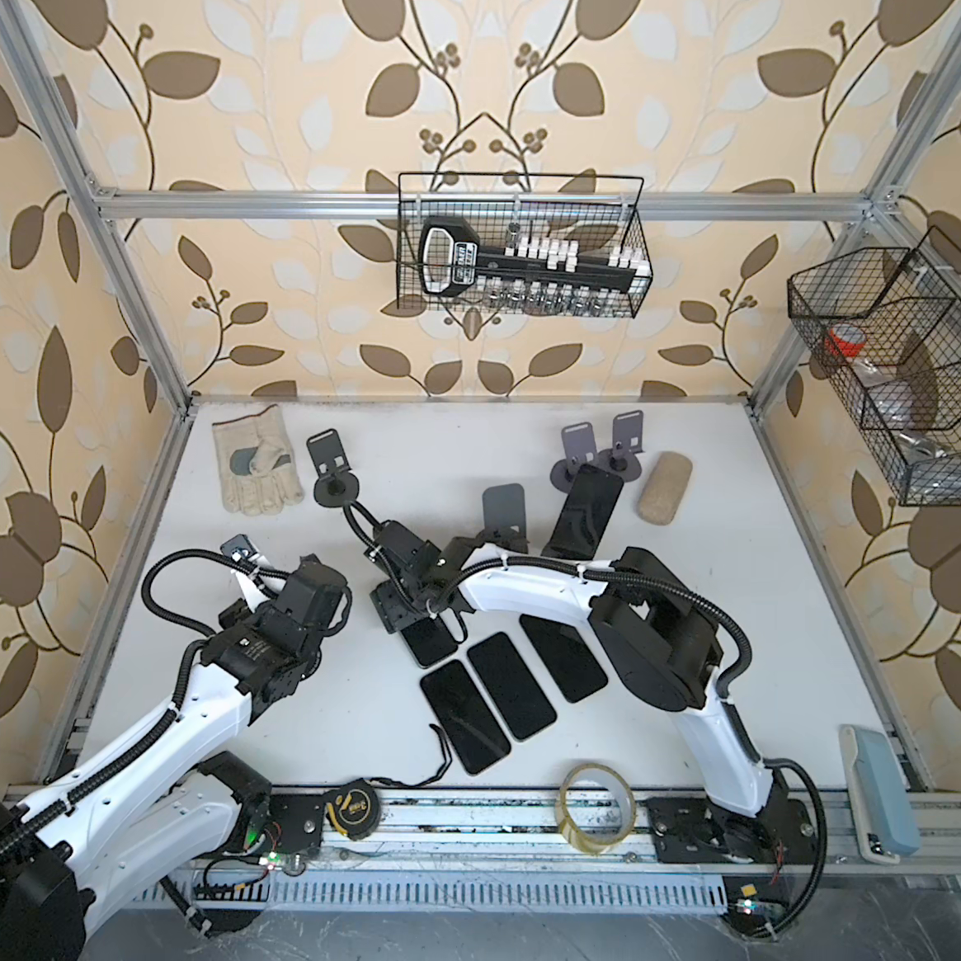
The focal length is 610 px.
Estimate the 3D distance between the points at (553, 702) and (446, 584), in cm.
31.3
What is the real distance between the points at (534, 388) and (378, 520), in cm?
53.9
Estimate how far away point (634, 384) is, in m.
1.234
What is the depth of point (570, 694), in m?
0.857
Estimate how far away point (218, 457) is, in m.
1.138
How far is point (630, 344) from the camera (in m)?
1.156
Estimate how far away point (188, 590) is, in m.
0.726
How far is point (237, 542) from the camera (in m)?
0.712
